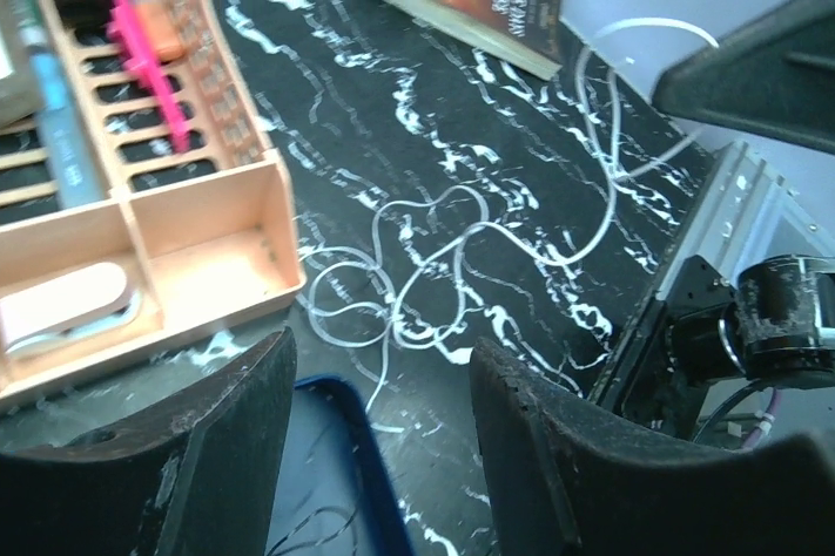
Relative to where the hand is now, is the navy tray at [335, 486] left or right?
left
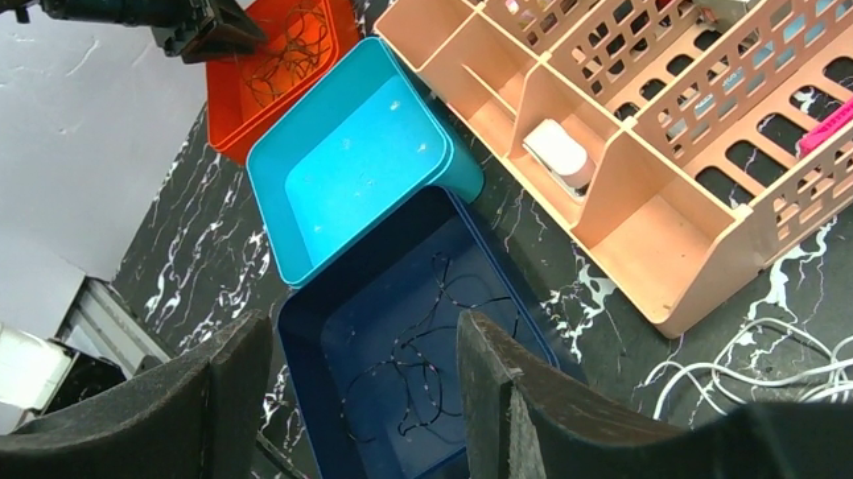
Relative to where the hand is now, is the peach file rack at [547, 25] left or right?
right
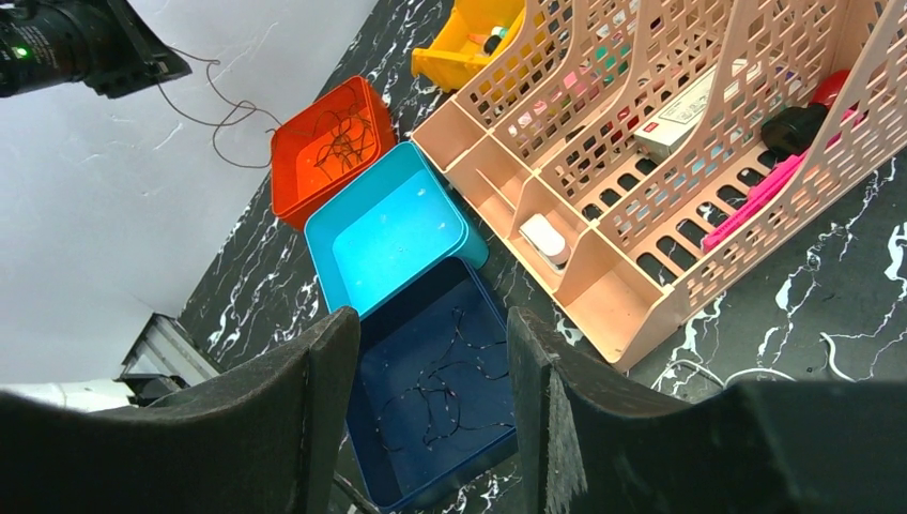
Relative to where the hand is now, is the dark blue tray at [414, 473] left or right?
left
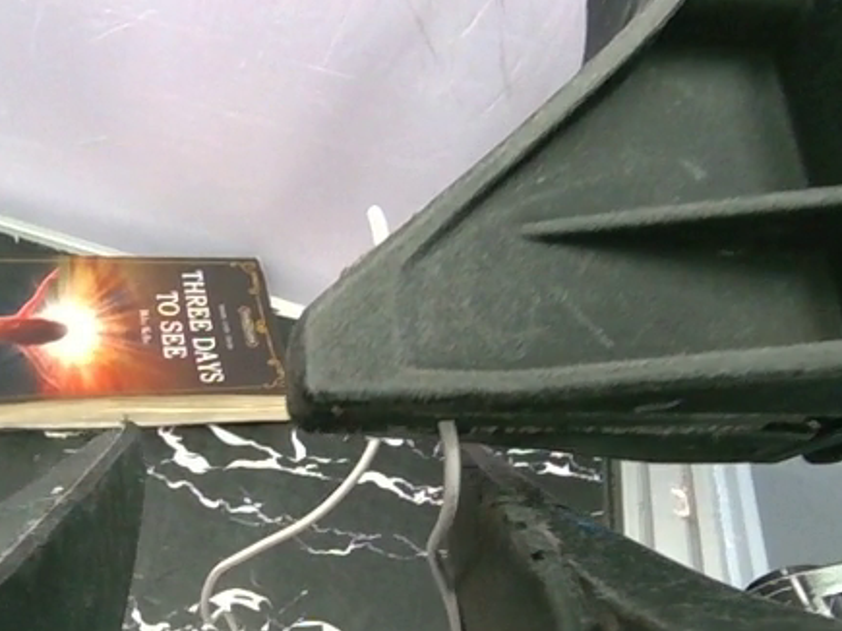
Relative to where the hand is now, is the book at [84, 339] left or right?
left
